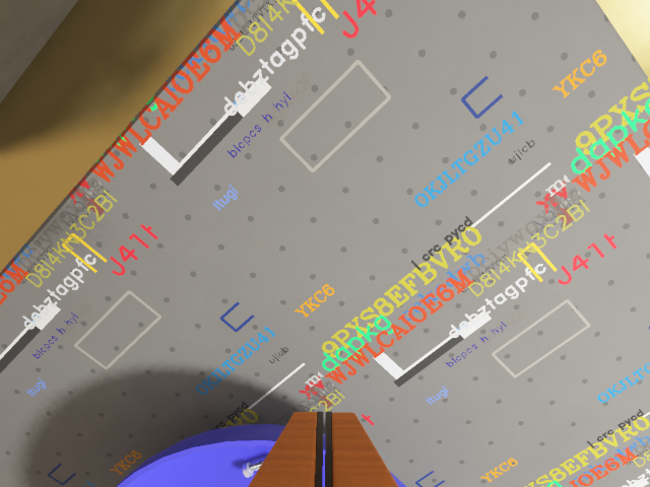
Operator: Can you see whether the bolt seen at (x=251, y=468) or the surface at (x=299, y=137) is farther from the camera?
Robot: bolt seen at (x=251, y=468)
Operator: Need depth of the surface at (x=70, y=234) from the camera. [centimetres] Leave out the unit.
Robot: 22.7
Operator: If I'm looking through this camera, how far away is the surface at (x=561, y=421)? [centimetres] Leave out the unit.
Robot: 26.6
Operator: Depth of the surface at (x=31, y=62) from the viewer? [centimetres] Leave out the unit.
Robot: 80.9
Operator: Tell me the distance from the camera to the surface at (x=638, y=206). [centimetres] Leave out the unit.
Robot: 22.0
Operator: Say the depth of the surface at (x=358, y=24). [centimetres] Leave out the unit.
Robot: 19.3
